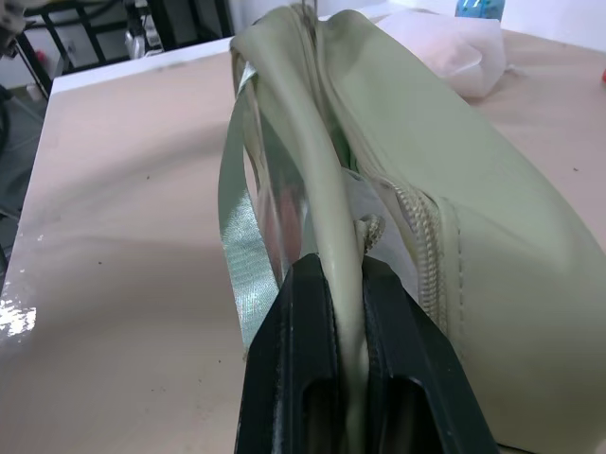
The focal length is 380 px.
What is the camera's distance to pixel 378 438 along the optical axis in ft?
0.198

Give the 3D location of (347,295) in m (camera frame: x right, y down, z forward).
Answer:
(0.010, 0.013, 0.070)

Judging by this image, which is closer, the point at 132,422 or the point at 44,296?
the point at 132,422

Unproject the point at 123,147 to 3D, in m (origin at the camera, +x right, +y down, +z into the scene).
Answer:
(-0.214, -0.099, 0.461)

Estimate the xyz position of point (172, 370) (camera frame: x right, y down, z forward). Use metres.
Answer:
(-0.073, 0.085, 0.219)

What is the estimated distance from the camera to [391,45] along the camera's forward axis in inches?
6.44

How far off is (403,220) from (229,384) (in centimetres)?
16.1

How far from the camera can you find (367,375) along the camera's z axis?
0.063 metres

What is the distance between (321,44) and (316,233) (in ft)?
0.348

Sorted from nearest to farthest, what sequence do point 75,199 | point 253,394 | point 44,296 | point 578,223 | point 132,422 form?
point 253,394, point 578,223, point 132,422, point 44,296, point 75,199

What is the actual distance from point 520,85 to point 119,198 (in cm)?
51.9

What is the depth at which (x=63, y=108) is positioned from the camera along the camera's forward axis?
23.70 inches

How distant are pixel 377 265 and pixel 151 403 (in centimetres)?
18.4

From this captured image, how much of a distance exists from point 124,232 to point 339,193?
295 mm

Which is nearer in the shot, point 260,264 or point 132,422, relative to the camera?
point 260,264

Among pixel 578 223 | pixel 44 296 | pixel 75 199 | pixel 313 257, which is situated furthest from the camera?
pixel 75 199

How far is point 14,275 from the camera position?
0.303m

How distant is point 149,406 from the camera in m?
0.204

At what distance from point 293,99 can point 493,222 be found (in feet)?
0.206

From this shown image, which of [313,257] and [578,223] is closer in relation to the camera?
[313,257]

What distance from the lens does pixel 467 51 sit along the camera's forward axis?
434mm

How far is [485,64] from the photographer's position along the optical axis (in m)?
0.428

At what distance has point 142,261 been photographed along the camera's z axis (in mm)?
297
